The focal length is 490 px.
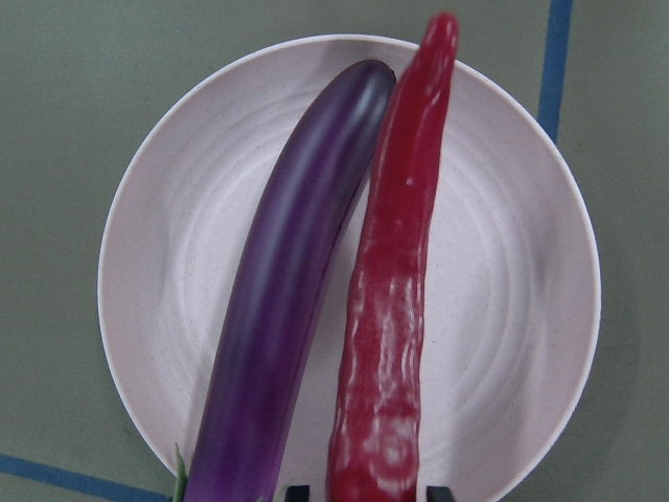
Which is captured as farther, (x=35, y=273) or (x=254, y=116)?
(x=35, y=273)

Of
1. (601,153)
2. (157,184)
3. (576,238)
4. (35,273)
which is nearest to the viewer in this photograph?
(576,238)

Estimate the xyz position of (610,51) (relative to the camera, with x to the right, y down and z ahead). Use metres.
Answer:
(0.129, -0.094, 0.226)

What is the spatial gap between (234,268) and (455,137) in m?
0.127

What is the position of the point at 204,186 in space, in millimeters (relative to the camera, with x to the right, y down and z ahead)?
(-68, -35, 251)

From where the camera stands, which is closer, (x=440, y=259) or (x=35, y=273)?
(x=440, y=259)

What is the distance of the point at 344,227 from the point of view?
0.219m

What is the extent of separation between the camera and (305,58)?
0.227 metres

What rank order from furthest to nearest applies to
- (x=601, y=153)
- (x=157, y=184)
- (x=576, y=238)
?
1. (x=157, y=184)
2. (x=601, y=153)
3. (x=576, y=238)

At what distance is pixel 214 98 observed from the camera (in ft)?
0.774

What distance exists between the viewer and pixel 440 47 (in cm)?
19.4

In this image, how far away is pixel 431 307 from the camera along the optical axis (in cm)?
23.3

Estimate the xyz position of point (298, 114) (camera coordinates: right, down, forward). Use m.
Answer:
(-0.018, -0.068, 0.239)

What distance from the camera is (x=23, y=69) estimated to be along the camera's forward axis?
28.7cm

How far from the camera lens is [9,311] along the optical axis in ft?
0.926

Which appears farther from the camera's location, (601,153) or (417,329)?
(601,153)

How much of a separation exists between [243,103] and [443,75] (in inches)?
3.95

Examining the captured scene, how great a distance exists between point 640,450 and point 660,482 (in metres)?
0.016

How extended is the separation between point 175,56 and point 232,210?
0.311 ft

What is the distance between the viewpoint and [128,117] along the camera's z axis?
10.72 inches

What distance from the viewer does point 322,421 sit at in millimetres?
240

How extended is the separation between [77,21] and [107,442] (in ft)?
0.791

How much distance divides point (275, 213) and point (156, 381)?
0.109 metres
